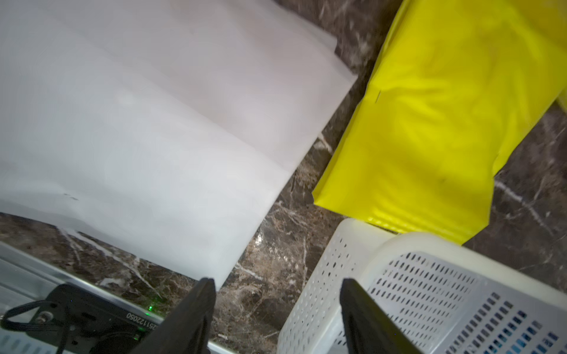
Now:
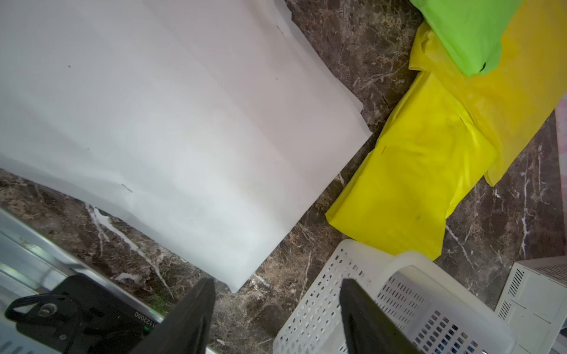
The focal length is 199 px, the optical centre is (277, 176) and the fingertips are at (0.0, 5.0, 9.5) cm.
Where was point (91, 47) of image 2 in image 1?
out of view
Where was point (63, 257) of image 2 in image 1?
[48, 268]
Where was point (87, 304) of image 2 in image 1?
[78, 309]
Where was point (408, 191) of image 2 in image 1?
[421, 145]
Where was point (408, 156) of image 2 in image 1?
[415, 97]
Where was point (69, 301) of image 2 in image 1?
[62, 308]
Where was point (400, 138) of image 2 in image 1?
[399, 74]
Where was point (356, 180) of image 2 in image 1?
[343, 143]
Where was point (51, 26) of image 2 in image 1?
out of view
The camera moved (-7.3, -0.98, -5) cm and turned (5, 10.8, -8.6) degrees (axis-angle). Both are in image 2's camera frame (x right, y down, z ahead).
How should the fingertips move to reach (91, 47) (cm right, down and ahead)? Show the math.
In image 1: out of view, so can't triangulate
Depth by eye ≈ 16.5 cm
Right of the camera ≈ -15.5 cm
Down from the camera ≈ -10.1 cm
Offset = (right, down, depth) - fingertips = (-15.5, -10.1, 16.5) - (0.0, 5.0, 9.5) = (-15.5, -15.1, 7.0) cm
Would closing now pinch that exact spot? no
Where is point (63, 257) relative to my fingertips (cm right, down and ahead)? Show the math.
In image 1: (48, 268)
Lens distortion: small
Corrected for the turn = (48, 268) rotated by (-5, -10.8, 8.6) degrees = (-100, 271)
Shift in x = -100 - 63 = -163 px
Pixels from centre = -100 - 277 = -377 px
Depth = (focal length · move right - pixels from centre · move ahead) / shift = (199 · (-7.3) - (-377) · (-5)) / (-163) = (-1452.7 - 1885) / (-163) = -3337.7 / (-163) = 20.5 cm
Right of the camera ≈ -22.2 cm
Down from the camera ≈ 7.9 cm
Offset = (right, down, depth) - fingertips = (-22.2, 7.9, 20.5) - (0.0, 5.0, 9.5) = (-22.2, 2.9, 11.0) cm
Would closing now pinch that exact spot? no
